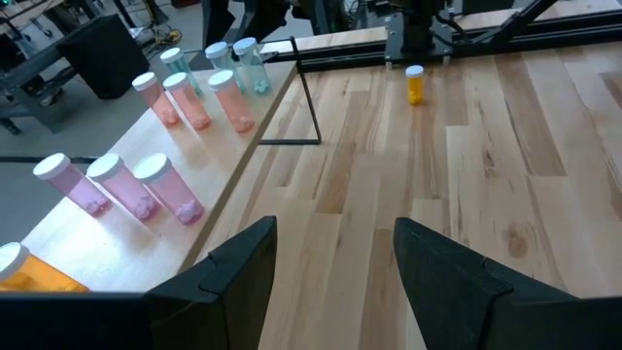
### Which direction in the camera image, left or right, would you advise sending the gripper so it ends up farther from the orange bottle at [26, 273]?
Right.

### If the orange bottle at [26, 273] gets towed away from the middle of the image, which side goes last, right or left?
Right.

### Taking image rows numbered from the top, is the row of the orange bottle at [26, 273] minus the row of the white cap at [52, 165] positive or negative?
Positive.

